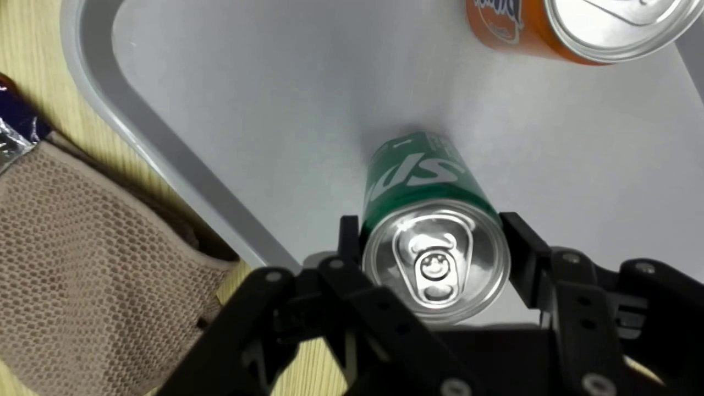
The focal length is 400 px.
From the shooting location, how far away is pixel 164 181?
0.879 ft

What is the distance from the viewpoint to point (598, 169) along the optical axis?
0.256 metres

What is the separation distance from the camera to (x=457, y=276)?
0.489 ft

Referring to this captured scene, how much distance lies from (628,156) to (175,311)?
1.015 ft

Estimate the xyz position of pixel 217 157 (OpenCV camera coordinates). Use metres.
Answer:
(-0.089, -0.023, 0.258)

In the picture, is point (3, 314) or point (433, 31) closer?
point (433, 31)

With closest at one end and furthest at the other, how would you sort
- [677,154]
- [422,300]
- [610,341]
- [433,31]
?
[610,341] → [422,300] → [433,31] → [677,154]

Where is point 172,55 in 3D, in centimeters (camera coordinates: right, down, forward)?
(-10.7, -8.1, 23.6)

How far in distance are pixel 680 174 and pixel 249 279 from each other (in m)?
0.279

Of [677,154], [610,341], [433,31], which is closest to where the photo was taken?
[610,341]

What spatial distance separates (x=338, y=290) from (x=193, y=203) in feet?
0.590

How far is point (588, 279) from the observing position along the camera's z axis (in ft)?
0.365

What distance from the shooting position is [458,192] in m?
0.146

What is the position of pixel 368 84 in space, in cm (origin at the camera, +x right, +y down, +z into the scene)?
(0.7, -6.5, 23.9)

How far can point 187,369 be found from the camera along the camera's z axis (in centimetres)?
8.1

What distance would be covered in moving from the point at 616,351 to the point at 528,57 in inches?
7.70

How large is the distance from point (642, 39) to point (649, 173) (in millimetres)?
160

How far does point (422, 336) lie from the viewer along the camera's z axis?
81mm

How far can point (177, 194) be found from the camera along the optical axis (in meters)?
0.271

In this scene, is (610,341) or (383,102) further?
(383,102)

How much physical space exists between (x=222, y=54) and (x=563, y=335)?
0.224 m

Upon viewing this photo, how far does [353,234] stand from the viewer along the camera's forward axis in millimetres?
150

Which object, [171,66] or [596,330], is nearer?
[596,330]
